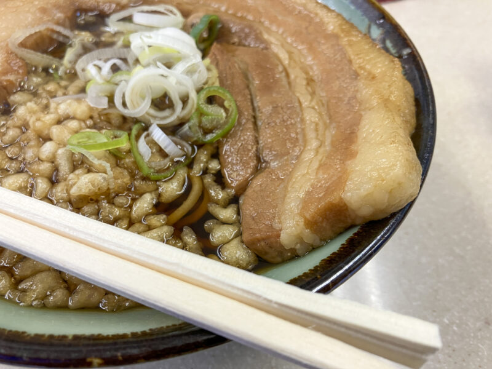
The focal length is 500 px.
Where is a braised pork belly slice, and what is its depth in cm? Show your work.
Position in the image: (270, 151)
Edge pixels: (269, 260), (270, 51)
Size in pixels = sqrt((270 - 269)^2 + (260 - 51)^2) = 209 px
Physical size: about 6.8 cm
Depth = focal length * physical size / size in pixels = 500 * 6.8 / 209 = 16.3 cm
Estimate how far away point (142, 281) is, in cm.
11.7
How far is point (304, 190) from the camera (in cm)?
14.8
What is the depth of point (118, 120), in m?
0.173
